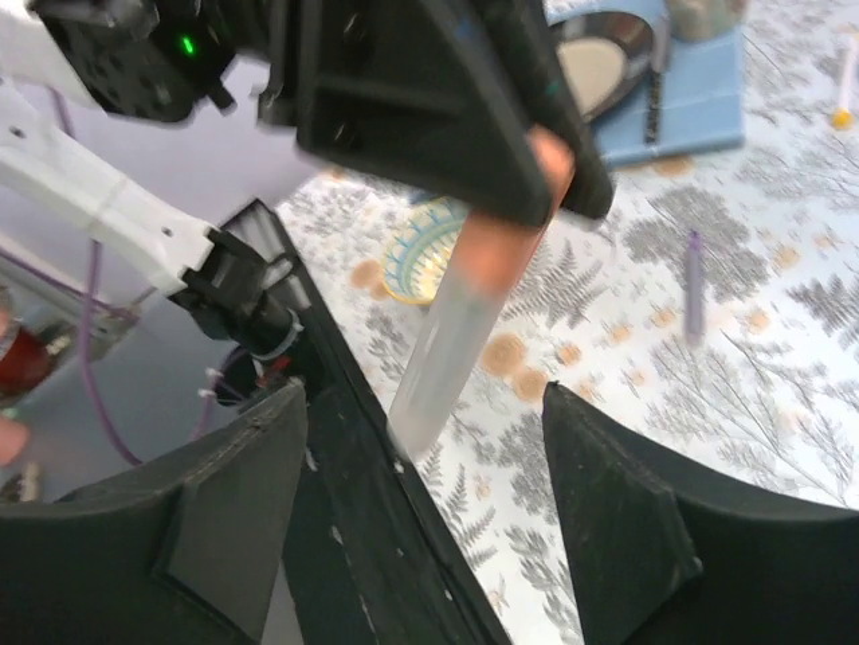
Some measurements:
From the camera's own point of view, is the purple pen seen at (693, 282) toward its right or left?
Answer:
right
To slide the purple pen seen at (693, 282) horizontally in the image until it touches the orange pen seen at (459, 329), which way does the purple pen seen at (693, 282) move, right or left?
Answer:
left
